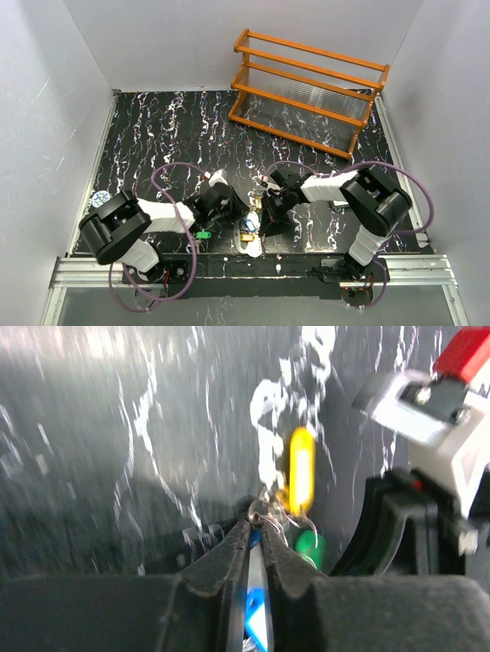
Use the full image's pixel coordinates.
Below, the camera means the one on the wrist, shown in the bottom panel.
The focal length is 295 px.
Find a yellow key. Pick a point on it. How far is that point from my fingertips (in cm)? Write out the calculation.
Where the fingertips would meet: pixel (252, 526), depth ≈ 14.9 cm
Yellow key: pixel (301, 469), depth ≈ 15.9 cm
Ahead = object depth − fingertip depth = 15.9 − 14.9 = 1.0 cm
Right of the fingertips ≈ 2.6 cm
Down from the fingertips ≈ -3.0 cm
Distance = √(ahead² + right² + down²) = √(1.0² + 2.6² + (-3.0)²) = 4.1 cm
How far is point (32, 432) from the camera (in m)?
0.085
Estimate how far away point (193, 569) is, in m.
0.086
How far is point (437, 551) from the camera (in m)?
0.133
